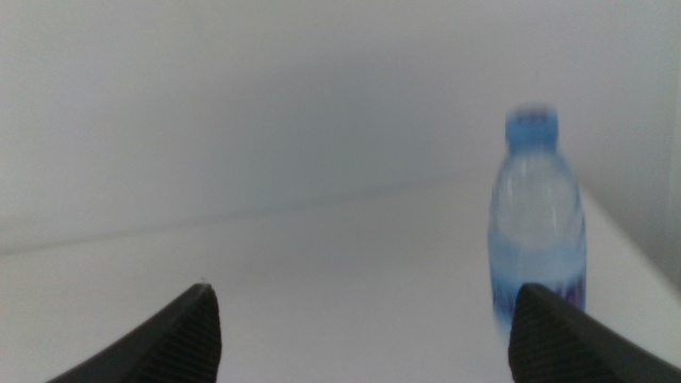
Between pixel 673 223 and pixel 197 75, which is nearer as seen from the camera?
pixel 197 75

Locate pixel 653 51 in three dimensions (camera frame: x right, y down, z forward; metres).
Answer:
(0.364, -0.162, 0.546)

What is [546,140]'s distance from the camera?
0.939ft

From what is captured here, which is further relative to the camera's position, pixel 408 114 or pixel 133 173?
pixel 133 173

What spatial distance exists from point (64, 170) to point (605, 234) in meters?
0.654

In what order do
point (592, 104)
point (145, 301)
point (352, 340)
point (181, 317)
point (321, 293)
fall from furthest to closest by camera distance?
point (592, 104)
point (145, 301)
point (321, 293)
point (352, 340)
point (181, 317)

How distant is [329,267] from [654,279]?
287 millimetres

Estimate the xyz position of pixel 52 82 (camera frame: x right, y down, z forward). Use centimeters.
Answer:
(-34.7, -13.8, 59.7)

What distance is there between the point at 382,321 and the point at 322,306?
6.2cm

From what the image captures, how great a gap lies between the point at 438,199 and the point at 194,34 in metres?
0.351

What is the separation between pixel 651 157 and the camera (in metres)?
0.603

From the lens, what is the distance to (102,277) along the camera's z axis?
57.9 centimetres

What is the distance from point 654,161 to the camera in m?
0.605

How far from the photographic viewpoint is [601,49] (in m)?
0.549

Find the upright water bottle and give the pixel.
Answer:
(537, 225)

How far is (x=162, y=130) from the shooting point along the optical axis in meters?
0.618

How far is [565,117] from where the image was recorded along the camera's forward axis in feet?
1.925

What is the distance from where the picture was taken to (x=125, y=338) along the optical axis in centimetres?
9.0
